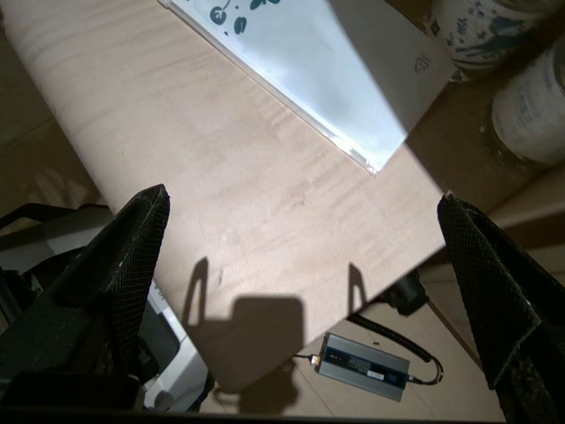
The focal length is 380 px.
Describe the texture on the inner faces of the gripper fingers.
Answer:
They have a fine, mesh-like woven texture.
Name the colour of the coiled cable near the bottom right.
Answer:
The coiled cable is black.
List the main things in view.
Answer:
Wooden surface, white printed packet, jars, metal box with cable, gripper fingers
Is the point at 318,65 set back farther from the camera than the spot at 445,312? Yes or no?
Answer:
No
